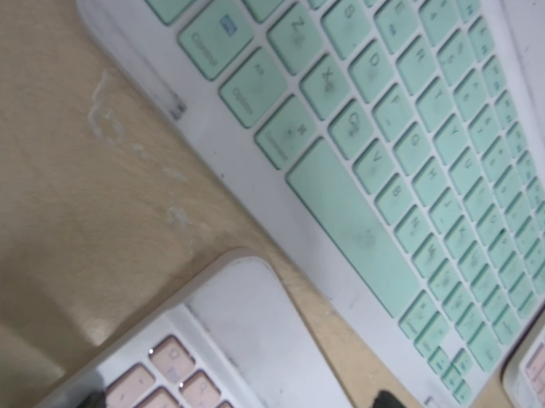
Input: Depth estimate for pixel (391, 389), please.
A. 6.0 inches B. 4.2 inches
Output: A.
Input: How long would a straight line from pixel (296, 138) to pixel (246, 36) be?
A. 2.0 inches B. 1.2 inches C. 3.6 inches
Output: B.
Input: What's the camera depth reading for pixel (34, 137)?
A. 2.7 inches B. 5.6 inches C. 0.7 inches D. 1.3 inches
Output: A.
